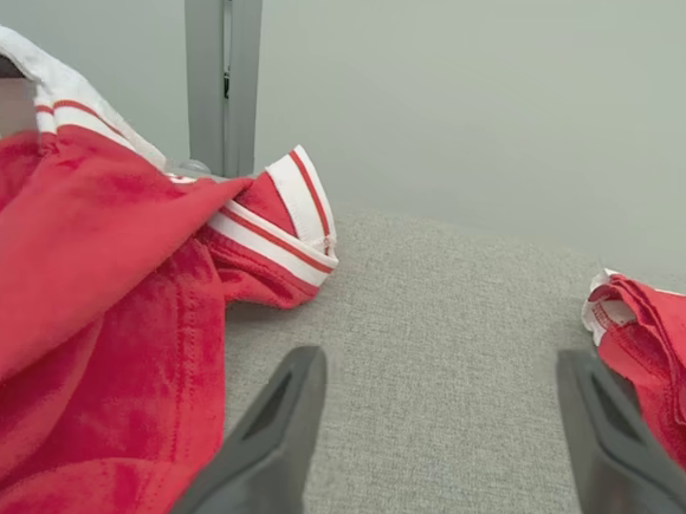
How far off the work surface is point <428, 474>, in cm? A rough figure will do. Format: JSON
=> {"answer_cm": 0}
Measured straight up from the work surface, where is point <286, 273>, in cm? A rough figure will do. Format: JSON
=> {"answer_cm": 3}
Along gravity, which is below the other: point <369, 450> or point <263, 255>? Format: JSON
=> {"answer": "point <369, 450>"}
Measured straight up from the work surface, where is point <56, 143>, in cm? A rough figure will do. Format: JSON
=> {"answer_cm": 7}
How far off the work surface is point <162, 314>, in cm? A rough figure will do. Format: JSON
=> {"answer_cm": 3}
